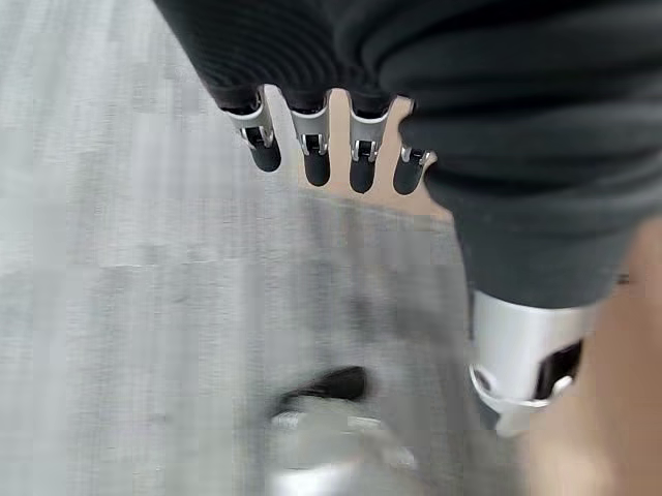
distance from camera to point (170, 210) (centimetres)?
62.3 cm
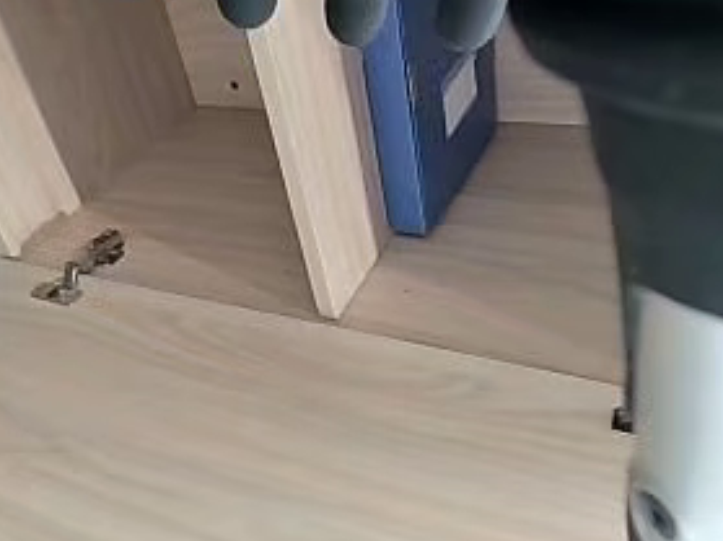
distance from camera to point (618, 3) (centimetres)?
6.3 cm
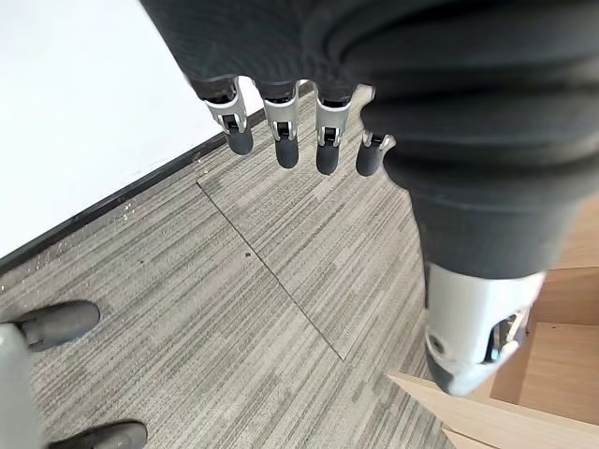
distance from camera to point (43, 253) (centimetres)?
48.1 cm
